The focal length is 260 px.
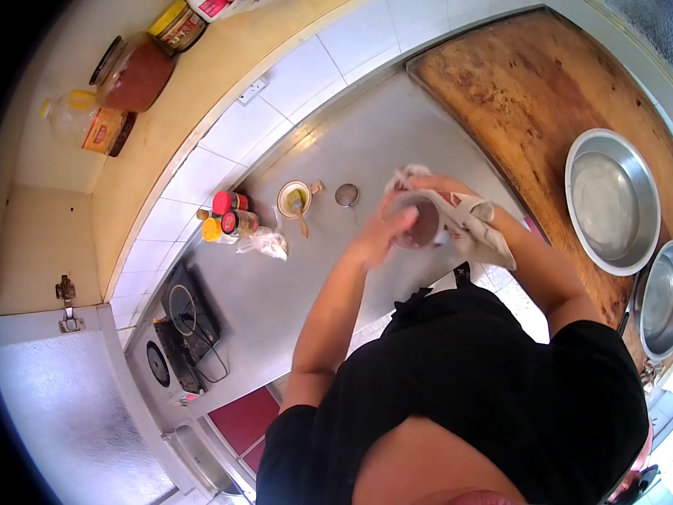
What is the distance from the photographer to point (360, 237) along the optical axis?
35.5cm

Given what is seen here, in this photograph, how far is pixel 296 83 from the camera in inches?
22.36

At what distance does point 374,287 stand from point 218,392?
0.823 m

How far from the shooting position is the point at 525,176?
494 mm

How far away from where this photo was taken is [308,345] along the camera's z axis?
0.388m

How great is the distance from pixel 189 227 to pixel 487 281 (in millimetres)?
1447

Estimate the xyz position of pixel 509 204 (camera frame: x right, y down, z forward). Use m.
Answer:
(0.441, -0.131, 0.551)

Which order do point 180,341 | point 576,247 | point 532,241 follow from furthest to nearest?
point 180,341
point 576,247
point 532,241

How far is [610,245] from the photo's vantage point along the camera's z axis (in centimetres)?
35.8

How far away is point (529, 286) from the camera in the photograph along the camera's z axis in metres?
0.301

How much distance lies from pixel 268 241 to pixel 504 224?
0.617 meters

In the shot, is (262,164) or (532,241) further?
(262,164)

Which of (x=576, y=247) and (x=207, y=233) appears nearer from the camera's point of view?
(x=576, y=247)

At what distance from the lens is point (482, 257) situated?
0.354 m

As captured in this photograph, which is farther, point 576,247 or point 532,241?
point 576,247

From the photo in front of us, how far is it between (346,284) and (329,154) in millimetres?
491

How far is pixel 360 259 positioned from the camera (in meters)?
0.365

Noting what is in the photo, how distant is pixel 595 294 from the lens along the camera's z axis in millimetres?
419

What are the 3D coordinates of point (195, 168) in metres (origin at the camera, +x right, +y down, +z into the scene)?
(-0.497, -0.286, 0.765)

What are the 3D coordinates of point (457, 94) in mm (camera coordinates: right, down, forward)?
(316, -446, 558)

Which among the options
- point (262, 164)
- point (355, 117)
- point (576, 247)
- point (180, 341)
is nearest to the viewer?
point (576, 247)

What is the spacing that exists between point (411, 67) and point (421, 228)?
0.565m

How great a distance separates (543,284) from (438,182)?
0.704 ft
